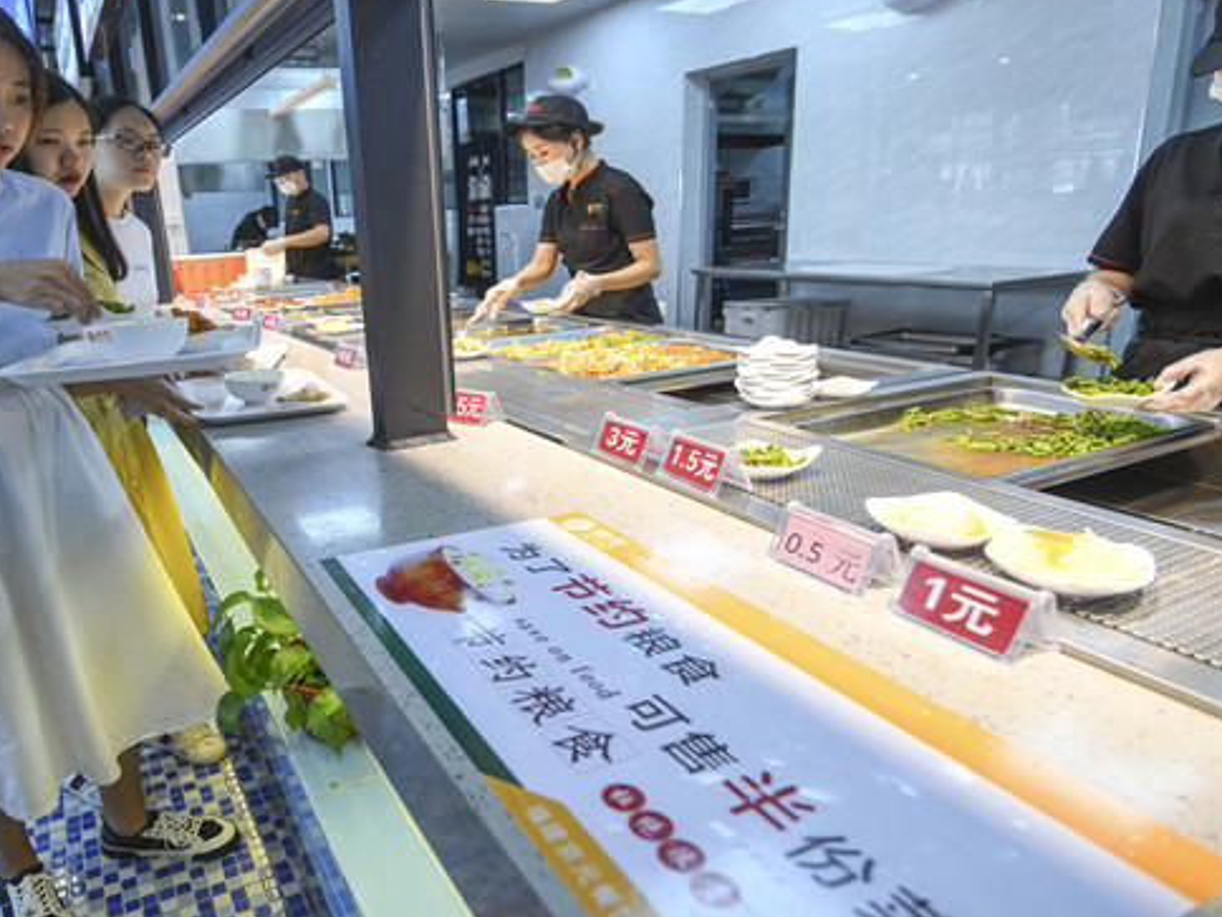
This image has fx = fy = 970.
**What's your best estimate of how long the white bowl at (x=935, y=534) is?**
Roughly 162 mm.

